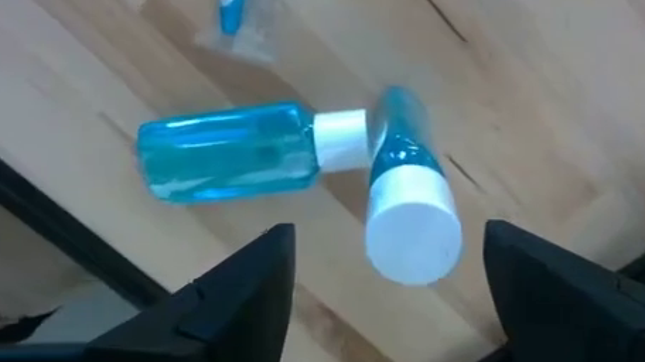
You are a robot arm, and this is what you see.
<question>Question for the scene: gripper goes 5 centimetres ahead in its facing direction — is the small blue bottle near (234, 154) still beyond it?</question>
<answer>Yep.</answer>
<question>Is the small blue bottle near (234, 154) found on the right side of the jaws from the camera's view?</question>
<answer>Nope.</answer>
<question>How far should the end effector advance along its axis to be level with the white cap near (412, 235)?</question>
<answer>About 5 millimetres.</answer>
